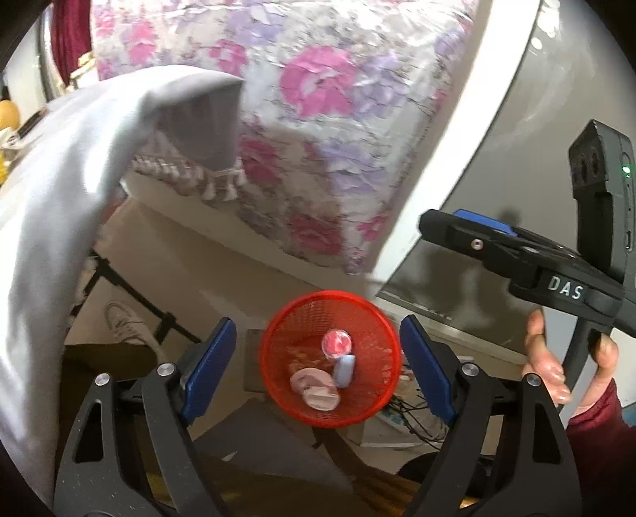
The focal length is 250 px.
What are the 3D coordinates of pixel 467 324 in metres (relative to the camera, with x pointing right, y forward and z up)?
(0.479, 0.660, -0.217)

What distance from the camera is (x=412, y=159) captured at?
11.13 inches

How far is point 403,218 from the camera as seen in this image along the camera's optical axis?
442mm

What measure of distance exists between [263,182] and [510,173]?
417mm

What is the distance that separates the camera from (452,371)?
0.072m

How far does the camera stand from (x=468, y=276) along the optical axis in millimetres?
512

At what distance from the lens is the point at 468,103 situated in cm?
22.7

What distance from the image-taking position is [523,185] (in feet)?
0.901

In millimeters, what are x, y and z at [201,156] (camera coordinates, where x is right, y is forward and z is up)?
(-132, 239, 114)

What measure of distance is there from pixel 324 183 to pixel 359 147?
0.273 ft

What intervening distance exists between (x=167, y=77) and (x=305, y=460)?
0.457 meters

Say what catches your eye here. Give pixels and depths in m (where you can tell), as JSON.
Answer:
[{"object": "red mesh basket", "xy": [278, 382]}, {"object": "floral-covered mattress", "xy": [338, 119], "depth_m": 0.268}, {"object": "blue face mask", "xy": [344, 370], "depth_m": 0.458}, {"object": "shoe", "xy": [127, 322], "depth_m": 0.491}, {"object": "pale crumpled mask", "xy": [314, 392], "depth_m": 0.412}, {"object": "grey cloth", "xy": [60, 207]}]

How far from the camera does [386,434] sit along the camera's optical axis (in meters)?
0.519

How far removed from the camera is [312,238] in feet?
1.454

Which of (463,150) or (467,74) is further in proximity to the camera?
(463,150)

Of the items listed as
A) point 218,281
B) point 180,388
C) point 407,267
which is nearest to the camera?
point 180,388

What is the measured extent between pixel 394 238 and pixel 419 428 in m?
0.536

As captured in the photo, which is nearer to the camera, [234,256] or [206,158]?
[206,158]
